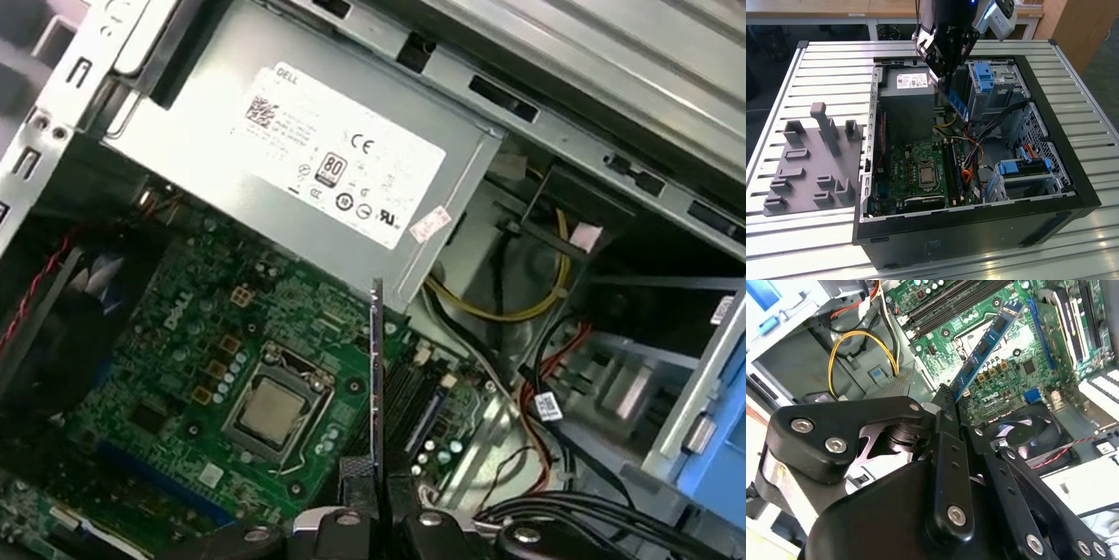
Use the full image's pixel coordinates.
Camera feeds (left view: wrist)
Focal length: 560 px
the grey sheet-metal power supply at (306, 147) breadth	3.1 inches
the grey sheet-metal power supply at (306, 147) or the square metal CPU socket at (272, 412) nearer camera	the grey sheet-metal power supply
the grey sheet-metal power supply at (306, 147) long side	4.5 inches
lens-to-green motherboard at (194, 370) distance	13.8 inches
